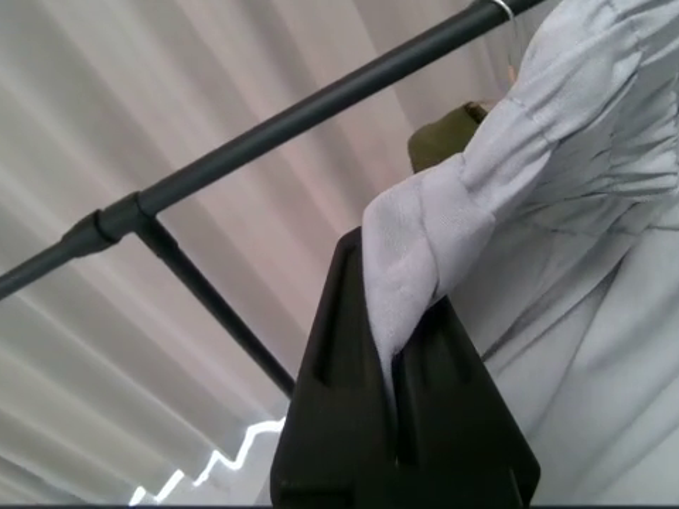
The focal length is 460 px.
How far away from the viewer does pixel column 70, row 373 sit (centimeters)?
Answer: The camera is 130.7 cm from pixel column 70, row 373.
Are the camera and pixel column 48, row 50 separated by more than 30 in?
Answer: yes
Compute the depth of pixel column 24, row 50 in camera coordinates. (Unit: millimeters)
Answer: Its depth is about 905 mm.
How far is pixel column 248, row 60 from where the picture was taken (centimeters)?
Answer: About 96.8 cm.
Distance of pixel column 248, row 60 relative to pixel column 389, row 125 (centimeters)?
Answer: Roughly 35.2 cm.
